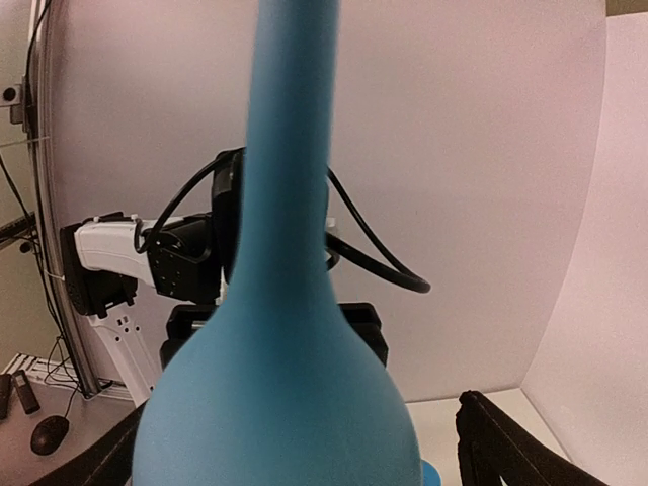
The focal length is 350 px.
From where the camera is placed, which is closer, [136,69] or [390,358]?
[136,69]

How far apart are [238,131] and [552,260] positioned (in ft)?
2.209

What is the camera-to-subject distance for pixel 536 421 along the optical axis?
637 mm

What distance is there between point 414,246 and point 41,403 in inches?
34.00

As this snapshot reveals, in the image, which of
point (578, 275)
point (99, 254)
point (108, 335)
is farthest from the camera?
point (578, 275)

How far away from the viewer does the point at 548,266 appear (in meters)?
0.638

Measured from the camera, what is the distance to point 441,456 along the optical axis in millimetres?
578

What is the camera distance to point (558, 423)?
59.9cm

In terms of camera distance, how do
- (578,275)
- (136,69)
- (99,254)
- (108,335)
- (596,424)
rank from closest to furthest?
(99,254) → (108,335) → (136,69) → (596,424) → (578,275)

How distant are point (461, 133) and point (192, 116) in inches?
16.96

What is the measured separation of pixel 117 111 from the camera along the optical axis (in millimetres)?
467

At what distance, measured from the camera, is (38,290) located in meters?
0.622

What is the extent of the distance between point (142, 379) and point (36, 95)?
488mm

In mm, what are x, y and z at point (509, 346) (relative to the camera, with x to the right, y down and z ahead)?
(451, 241, 707)

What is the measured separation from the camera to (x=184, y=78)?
1.515ft

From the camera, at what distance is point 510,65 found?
0.487 metres

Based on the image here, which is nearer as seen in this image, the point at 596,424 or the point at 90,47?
the point at 90,47

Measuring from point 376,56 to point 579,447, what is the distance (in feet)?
2.855

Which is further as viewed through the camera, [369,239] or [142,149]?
[369,239]

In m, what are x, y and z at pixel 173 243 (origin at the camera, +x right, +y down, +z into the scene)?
(-0.108, 0.000, 0.248)

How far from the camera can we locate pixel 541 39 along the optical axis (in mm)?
470

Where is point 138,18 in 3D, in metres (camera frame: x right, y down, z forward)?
(-0.280, -0.352, 0.417)

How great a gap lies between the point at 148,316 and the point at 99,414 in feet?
0.856
